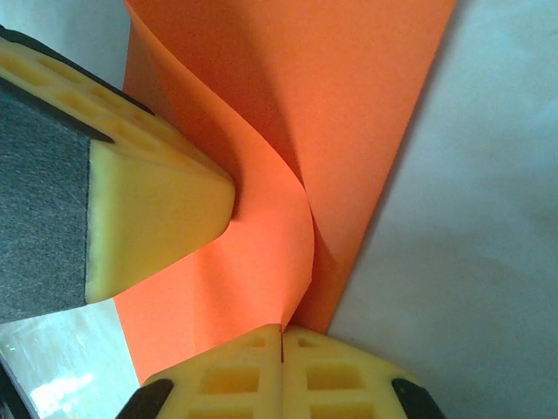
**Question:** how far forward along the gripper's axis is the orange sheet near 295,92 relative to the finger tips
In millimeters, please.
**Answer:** 12

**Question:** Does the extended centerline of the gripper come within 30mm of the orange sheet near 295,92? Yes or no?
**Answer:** No.

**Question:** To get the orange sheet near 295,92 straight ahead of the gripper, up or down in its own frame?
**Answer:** up

